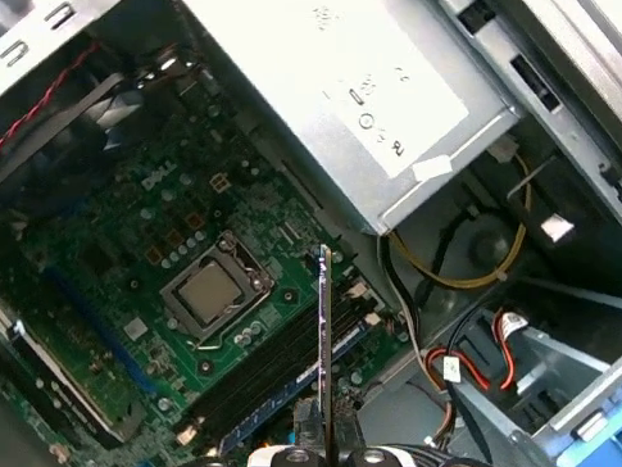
Query: is the camera less than 0.18 m away from point (x=136, y=434)
Return a boolean.
Result: False
Query: Quick check: how far is point (x=259, y=300) from point (x=33, y=388)? Give it in metres. Number only.
Result: 0.164
Query: Can you estimate how far point (x=82, y=279) is from point (x=112, y=49)? Give it in metres. Number only.
Result: 0.178
Query: If you stretched a string from point (x=136, y=434) straight to point (x=495, y=7), how long would it be? Give it in metres. Number only.
Result: 0.334
Query: How far back from the lens is point (x=495, y=7)? Give it in metres. Number only.
Result: 0.201
Query: Looking at this photo, is point (x=33, y=388) or point (x=112, y=49) farther from where the picture was taken?
Result: point (x=33, y=388)
